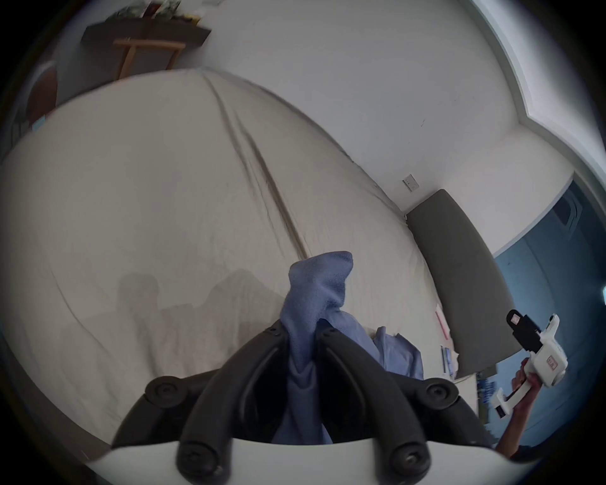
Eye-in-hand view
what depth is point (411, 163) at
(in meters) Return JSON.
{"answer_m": 1.241}

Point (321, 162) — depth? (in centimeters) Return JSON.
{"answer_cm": 71.9}

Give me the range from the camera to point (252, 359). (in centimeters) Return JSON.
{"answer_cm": 6.4}

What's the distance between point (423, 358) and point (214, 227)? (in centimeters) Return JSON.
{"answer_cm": 73.5}

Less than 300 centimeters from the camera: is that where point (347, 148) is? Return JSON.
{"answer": true}

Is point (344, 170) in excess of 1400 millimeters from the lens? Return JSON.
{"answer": false}

